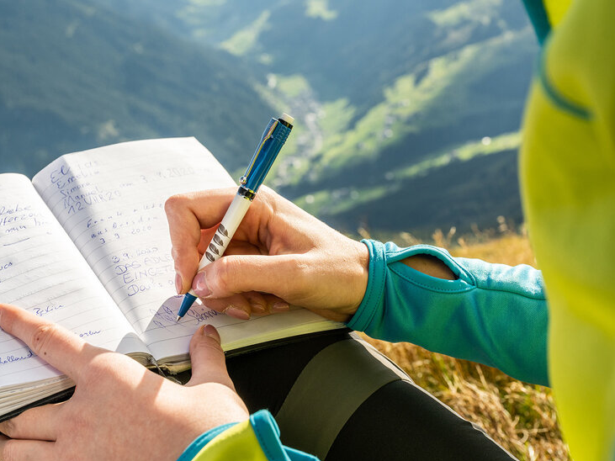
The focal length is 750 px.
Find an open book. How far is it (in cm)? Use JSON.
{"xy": [28, 265], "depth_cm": 45.5}
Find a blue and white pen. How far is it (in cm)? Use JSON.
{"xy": [245, 193], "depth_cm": 43.7}
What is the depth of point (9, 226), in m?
0.482
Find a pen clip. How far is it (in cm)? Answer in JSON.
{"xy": [257, 151], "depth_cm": 42.9}
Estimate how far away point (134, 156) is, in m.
0.562
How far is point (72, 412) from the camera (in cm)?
35.4
